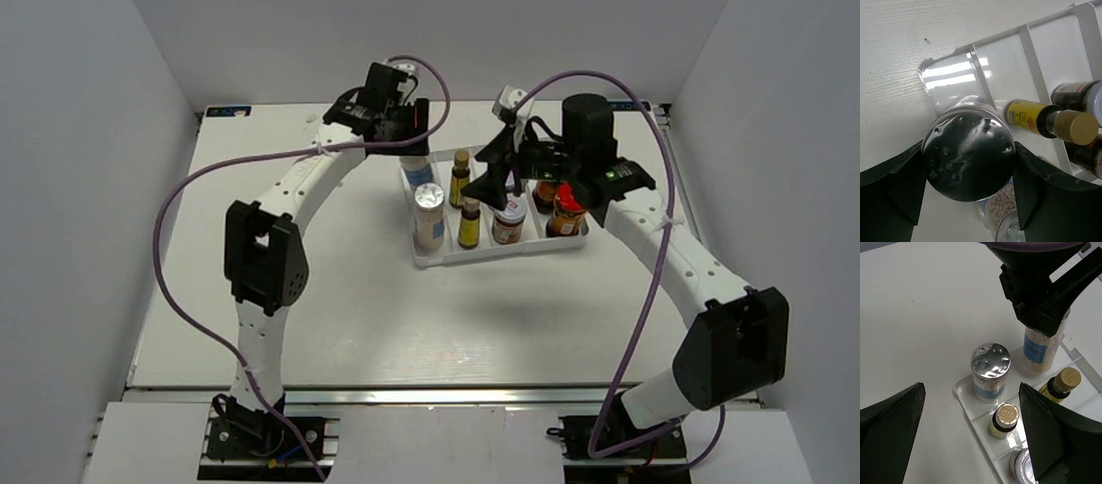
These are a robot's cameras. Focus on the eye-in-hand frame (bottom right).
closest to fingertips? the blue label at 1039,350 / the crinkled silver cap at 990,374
the crinkled silver cap
